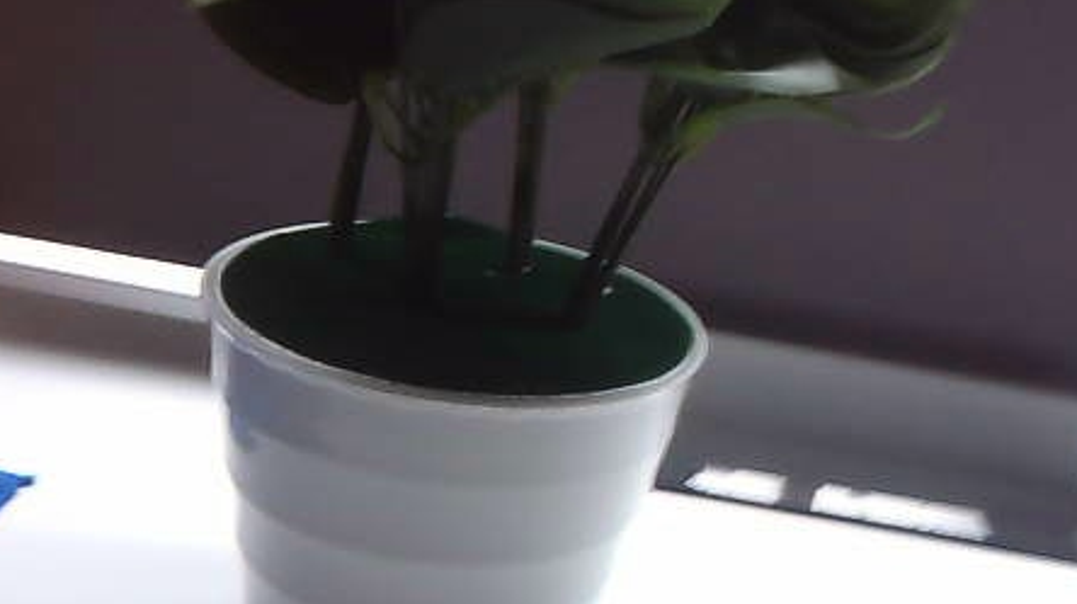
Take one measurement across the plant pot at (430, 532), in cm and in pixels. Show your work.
Actual size ≈ 12.4 cm
Edge pixels: (228, 467), (630, 516)
Apparent size = √((630 − 228)² + (516 − 467)²) = 405 px
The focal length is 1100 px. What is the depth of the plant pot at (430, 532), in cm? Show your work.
Depth = focal length × actual size ÷ apparent size = 1100 × 12.4 ÷ 405 = 33.7 cm
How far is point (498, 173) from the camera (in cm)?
60.5
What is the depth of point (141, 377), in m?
0.567
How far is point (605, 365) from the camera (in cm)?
36.9
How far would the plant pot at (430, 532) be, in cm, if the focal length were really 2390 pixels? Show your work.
Depth = focal length × actual size ÷ apparent size = 2390 × 12.4 ÷ 405 = 73.2 cm
